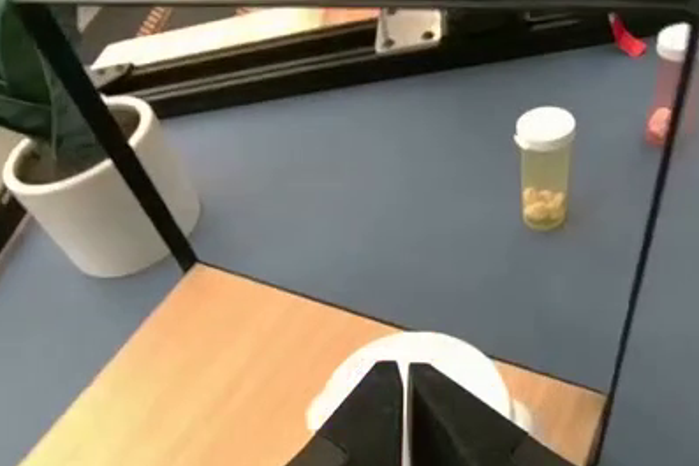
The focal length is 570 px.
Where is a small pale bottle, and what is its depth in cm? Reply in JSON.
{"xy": [544, 125], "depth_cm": 27.0}
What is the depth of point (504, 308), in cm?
28.2
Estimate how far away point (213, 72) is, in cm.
50.6
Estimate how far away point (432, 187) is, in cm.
35.2
